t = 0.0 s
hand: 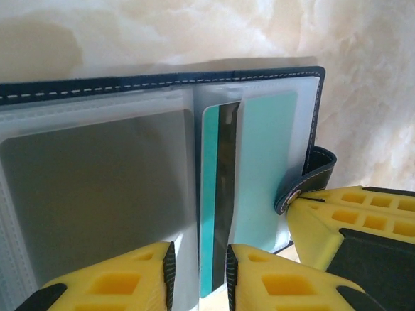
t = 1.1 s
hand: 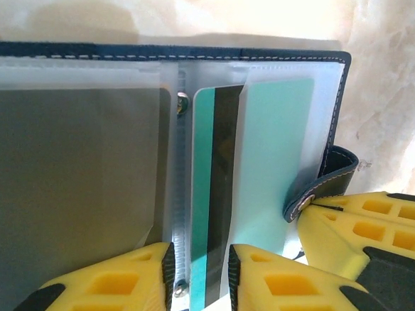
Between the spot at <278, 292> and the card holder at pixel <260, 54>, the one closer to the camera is the spot at <278, 292>.
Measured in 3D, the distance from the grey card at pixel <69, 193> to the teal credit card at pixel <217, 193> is 4.4 cm.
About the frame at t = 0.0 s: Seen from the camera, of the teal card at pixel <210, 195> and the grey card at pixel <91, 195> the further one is the teal card.
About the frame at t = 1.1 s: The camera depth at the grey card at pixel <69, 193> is 6.9 cm.
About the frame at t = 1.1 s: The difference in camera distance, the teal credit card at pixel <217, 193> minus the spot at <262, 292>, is 3.0 cm.
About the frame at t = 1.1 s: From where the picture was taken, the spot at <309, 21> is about 10.7 cm away.
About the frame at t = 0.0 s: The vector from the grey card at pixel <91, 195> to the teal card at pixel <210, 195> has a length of 4.5 cm.
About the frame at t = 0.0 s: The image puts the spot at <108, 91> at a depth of 8.2 cm.
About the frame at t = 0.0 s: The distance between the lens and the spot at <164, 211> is 10.0 cm.
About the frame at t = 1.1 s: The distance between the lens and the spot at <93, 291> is 6.5 cm.
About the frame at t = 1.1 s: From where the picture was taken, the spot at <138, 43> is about 7.5 cm away.
